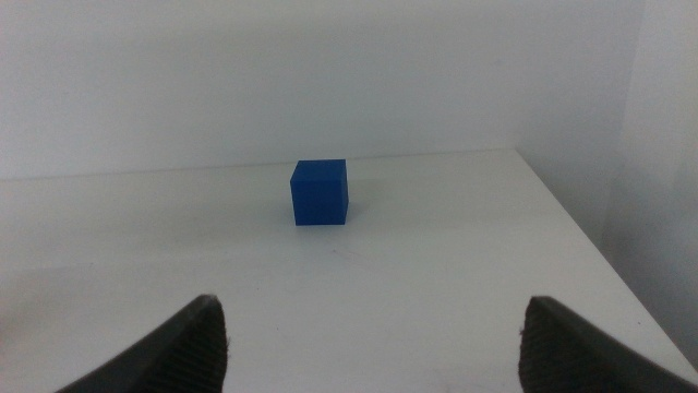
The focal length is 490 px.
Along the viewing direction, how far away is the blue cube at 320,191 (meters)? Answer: 0.475 m
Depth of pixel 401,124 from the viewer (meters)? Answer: 0.640 m
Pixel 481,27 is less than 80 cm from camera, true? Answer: yes
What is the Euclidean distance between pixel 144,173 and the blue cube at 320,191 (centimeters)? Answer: 31.4 cm
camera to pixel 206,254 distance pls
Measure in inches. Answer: 18.3 in
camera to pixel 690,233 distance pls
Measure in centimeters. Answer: 51.7 cm
